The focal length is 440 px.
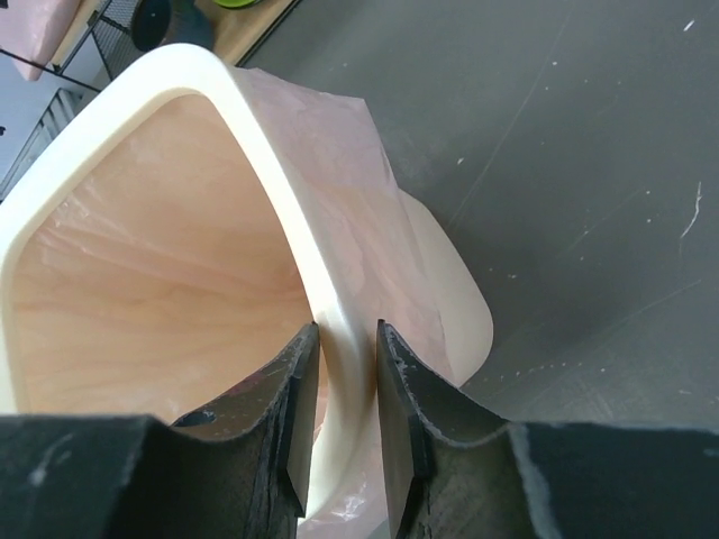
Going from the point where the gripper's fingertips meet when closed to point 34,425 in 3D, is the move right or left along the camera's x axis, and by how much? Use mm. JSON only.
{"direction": "left", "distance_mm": 21}

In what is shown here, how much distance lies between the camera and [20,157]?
0.78 metres

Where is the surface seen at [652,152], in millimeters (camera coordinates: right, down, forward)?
(219, -91, 325)

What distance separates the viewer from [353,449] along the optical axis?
14.1cm

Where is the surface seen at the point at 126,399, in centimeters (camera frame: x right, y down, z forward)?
(-13.6, 7.3, 25.4)

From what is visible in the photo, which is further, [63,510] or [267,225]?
[267,225]

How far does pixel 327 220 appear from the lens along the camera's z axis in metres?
0.16

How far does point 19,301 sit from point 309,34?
15.35 inches

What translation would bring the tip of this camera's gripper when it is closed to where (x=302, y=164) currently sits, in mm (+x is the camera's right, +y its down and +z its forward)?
(-18, -61, 17)

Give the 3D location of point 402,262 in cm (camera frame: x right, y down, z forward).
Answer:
(1.9, -0.5, 19.2)

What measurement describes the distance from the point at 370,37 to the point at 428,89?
0.09 m

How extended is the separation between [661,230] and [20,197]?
411mm

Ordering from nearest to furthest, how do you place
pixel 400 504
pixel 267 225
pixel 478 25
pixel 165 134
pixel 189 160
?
pixel 400 504, pixel 165 134, pixel 189 160, pixel 267 225, pixel 478 25

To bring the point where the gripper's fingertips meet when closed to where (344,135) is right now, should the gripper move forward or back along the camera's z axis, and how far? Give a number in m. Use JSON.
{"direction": "forward", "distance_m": 0.046}

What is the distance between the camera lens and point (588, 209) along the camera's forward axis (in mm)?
345

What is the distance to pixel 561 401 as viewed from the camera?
351 millimetres

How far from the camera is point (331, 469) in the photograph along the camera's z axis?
14.1 centimetres

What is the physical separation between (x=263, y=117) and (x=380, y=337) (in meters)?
0.10

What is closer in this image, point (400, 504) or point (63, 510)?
point (63, 510)

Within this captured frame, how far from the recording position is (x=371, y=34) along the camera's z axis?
0.44 metres

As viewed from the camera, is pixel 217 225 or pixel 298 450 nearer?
pixel 298 450

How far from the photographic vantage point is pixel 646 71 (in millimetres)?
328

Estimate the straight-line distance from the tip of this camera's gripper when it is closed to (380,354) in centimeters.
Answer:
2.3

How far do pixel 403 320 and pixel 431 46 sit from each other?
0.33 metres

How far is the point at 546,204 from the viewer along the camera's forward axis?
0.36m

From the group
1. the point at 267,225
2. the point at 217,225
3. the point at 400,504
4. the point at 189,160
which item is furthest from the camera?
the point at 267,225

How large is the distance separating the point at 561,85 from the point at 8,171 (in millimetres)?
915
